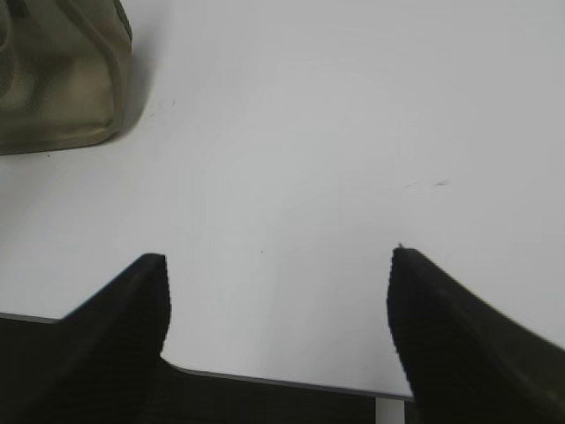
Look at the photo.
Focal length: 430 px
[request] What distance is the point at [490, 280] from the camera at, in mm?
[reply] I'd estimate 335 millimeters.
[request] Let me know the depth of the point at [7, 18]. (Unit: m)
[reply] The point at [7, 18] sits about 0.341 meters away.
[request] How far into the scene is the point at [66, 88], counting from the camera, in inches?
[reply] Roughly 15.9 inches.
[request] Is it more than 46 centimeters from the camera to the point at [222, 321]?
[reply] No
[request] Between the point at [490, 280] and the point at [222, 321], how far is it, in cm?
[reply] Just about 20.9 centimeters.
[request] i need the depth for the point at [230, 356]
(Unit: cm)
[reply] About 32.1 centimeters from the camera.
